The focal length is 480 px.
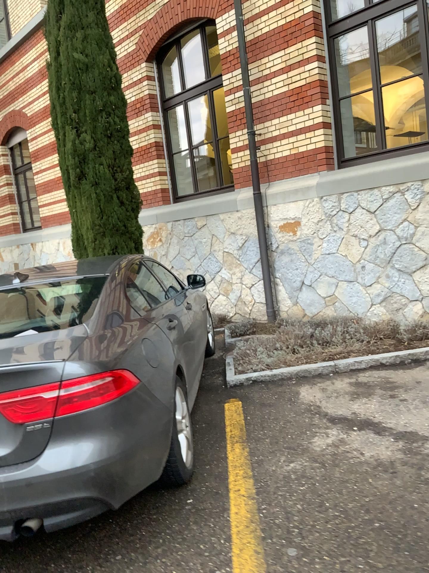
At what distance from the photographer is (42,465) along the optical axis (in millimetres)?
2021

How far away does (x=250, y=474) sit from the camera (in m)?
2.79

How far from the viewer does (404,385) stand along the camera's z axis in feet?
12.3

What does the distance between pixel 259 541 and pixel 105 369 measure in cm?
108

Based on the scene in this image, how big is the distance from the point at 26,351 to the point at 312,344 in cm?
315

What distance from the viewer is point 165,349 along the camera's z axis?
2736mm

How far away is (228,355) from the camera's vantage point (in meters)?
4.79

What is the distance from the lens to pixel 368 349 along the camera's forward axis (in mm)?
4648

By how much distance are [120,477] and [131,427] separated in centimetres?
22

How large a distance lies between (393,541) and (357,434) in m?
1.05

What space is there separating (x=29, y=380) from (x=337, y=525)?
1.55 metres

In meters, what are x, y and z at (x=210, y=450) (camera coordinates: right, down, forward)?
(-0.02, 1.13, 3.17)

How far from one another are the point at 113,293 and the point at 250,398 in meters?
1.78

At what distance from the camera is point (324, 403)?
3678mm

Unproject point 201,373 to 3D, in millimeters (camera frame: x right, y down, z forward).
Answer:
(-125, 940, 4801)

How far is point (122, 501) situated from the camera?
8.16 ft

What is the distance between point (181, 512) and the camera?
251 cm

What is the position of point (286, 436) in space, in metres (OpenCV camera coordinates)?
(0.49, 1.05, 3.21)
